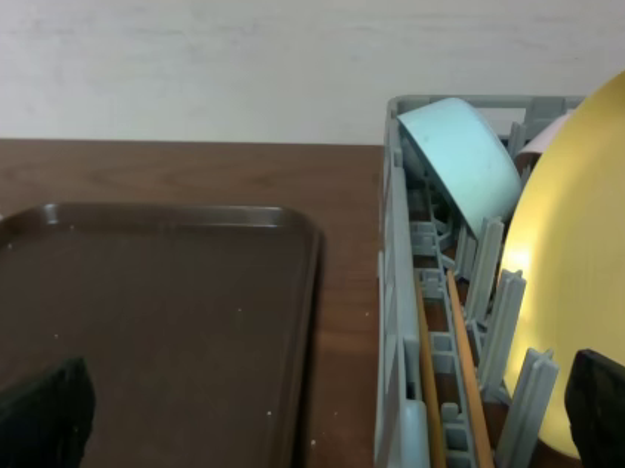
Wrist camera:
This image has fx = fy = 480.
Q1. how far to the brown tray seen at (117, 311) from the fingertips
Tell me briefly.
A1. Approximately 30 centimeters.

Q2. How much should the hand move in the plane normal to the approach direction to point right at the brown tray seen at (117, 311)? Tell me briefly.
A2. Move 15 centimeters to the left and 14 centimeters down.

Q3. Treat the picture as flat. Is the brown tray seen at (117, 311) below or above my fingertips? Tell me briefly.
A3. In the picture, the brown tray seen at (117, 311) is above the fingertips.

